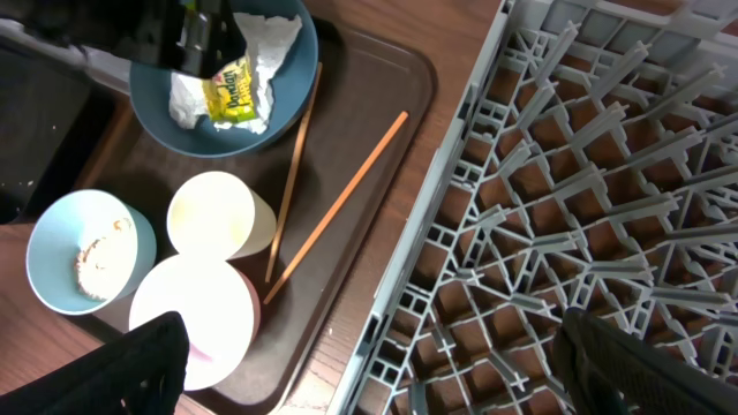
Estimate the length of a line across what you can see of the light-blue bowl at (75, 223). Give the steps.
True size ≈ 12.1 cm
Opposite edges: (48, 305), (124, 204)
Size in the image = √((124 - 48)² + (305 - 204)²) = 126 px
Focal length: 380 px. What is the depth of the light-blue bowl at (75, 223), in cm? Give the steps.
Distance = focal length · true size / size in the image = 380 · 12.1 / 126 = 36.5 cm
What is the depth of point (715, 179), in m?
0.32
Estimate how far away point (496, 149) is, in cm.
37.2
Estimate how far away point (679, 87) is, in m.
0.32
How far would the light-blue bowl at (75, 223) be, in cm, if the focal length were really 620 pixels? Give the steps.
Distance = focal length · true size / size in the image = 620 · 12.1 / 126 = 59.5 cm
